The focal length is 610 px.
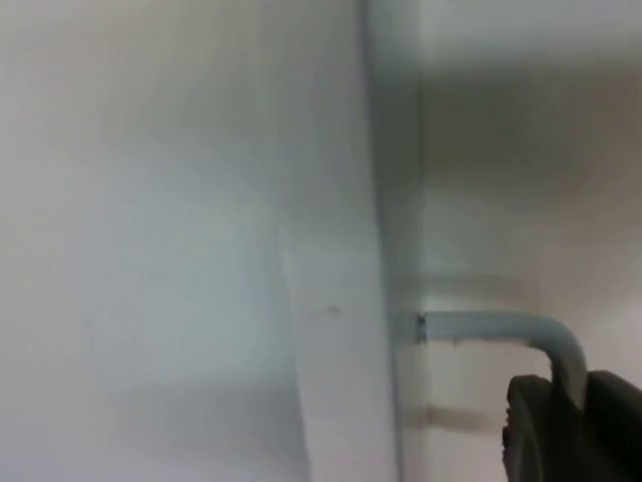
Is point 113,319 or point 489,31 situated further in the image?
point 113,319

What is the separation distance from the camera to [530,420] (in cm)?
10.3

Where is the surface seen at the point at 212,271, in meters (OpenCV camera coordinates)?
(-0.026, 0.005, 0.144)

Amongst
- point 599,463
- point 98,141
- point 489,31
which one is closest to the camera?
point 599,463

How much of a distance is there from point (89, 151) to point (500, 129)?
3.54 inches

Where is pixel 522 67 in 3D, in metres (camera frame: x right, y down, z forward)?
(0.034, -0.032, 0.107)

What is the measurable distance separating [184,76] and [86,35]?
2.4 centimetres

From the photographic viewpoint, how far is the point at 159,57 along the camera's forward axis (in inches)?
4.98

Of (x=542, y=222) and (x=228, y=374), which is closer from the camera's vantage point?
(x=542, y=222)

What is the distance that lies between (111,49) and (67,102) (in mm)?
18

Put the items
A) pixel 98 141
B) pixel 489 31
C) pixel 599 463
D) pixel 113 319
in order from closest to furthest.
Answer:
pixel 599 463 < pixel 489 31 < pixel 98 141 < pixel 113 319

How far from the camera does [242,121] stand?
12.6 cm

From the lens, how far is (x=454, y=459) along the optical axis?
14.7cm

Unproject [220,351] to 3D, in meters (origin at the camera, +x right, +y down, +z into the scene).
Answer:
(-0.026, 0.025, 0.153)

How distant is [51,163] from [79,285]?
3.2 cm

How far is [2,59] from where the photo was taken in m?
0.14

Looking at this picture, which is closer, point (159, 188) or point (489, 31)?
point (489, 31)

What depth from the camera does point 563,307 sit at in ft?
0.40

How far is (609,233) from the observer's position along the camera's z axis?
11.4 cm

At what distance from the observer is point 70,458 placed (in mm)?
188

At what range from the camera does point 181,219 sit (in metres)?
0.14

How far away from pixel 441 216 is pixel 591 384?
0.04 m

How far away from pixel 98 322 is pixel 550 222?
114mm
